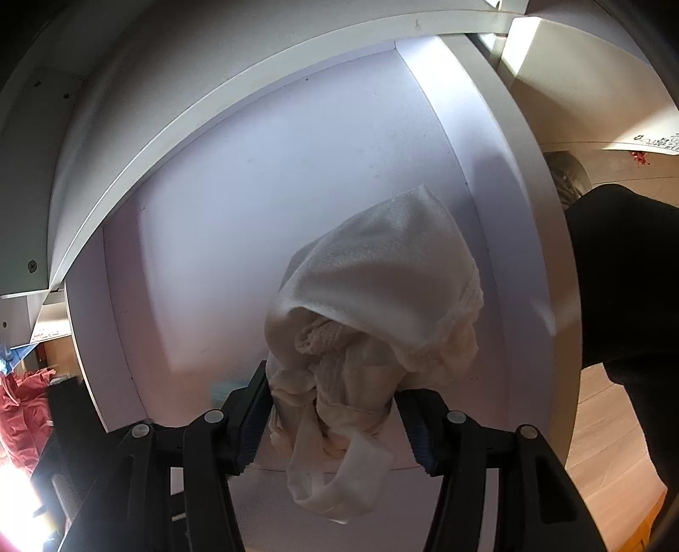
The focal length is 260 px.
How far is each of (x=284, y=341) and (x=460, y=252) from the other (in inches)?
2.70

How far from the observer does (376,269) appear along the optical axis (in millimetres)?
81

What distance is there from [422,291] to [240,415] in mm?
73

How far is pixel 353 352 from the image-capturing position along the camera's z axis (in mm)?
87

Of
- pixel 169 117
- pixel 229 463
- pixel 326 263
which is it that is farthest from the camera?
pixel 169 117

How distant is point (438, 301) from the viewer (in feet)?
0.27

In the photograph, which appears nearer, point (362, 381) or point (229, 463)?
point (229, 463)

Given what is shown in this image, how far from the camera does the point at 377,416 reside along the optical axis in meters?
0.09

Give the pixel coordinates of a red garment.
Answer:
[19,408]

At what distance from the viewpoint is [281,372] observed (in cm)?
9.5

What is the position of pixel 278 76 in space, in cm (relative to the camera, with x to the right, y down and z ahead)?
(-3.3, -12.9, 11.2)

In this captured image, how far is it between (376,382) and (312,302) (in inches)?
1.36

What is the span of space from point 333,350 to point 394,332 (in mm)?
23

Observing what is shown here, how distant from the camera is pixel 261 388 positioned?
95 mm

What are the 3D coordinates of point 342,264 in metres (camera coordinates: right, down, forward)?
(0.003, -0.010, 0.083)

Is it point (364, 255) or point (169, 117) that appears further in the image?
point (169, 117)

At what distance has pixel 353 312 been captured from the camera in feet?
0.26

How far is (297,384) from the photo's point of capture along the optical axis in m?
0.09
